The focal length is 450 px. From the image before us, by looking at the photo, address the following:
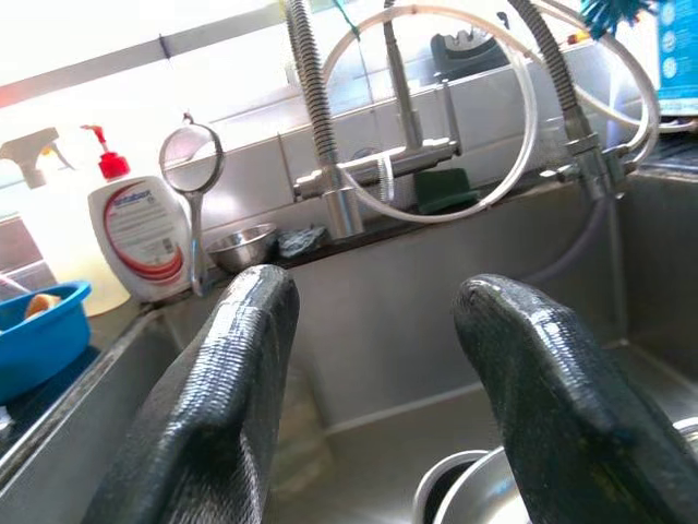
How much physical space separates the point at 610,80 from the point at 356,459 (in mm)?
522

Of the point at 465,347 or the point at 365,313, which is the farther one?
the point at 365,313

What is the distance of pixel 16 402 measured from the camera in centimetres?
31.9

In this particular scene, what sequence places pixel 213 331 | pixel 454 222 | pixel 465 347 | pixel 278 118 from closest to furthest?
1. pixel 213 331
2. pixel 465 347
3. pixel 454 222
4. pixel 278 118

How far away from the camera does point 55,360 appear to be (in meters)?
0.344

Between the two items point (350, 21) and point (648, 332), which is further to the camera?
point (648, 332)

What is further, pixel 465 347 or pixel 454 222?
pixel 454 222

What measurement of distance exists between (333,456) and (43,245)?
40.5cm

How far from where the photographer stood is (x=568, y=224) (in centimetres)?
49.6

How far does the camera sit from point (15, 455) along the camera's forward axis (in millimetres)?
255

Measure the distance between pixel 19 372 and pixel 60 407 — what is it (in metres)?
0.054

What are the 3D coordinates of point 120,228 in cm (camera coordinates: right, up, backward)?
(-24.4, 3.5, -44.7)

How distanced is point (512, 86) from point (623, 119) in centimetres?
13.2

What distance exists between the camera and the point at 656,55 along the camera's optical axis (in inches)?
18.53

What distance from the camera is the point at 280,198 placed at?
0.513m

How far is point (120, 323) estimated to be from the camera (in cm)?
44.5

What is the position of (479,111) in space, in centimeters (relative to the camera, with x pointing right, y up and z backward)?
(14.7, 17.9, -51.6)

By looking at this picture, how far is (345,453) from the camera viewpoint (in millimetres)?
515

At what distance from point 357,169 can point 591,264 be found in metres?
0.301

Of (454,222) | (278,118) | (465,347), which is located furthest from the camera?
(278,118)

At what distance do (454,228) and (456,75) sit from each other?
20.4 centimetres

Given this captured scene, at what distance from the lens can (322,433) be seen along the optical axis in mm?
497

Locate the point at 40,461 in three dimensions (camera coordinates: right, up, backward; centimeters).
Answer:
(-19.3, -12.2, -26.3)
